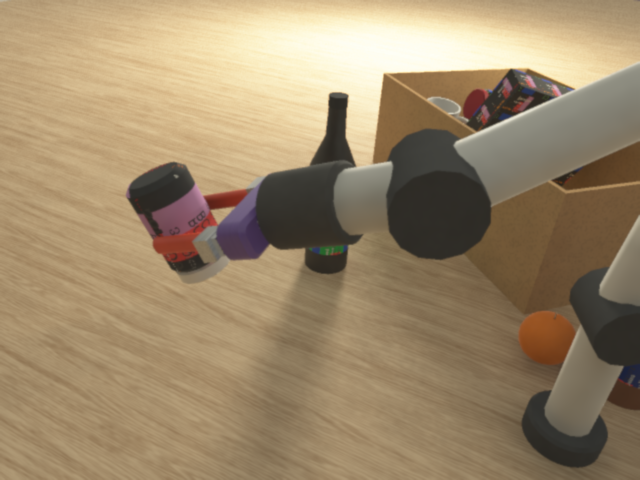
- est. distance pixel (150, 27) to the jar at (175, 214) (centimeters): 227
- nearer item, the jar at (175, 214) vs pixel (537, 404): jar at (175, 214)
- measured distance pixel (23, 127) to pixel (435, 172) (centimeters): 136
- estimated depth of pixel (150, 27) (centimeters): 245
